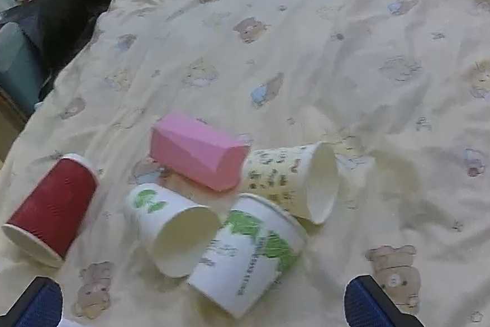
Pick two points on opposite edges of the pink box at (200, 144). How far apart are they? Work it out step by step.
Actual size ≈ 5.7 cm
Opposite edges: (186, 176), (210, 125)
Apparent size = sqrt((210 - 186)^2 + (176 - 125)^2) = 56 px
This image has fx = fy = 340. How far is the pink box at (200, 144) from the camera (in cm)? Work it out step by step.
Distance = focal length * actual size / apparent size = 340 * 5.7 / 56 = 34.6 cm
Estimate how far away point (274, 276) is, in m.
0.248
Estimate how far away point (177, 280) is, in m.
0.309
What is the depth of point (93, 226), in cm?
38.9
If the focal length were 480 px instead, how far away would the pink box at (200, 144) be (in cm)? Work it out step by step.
Distance = focal length * actual size / apparent size = 480 * 5.7 / 56 = 48.9 cm
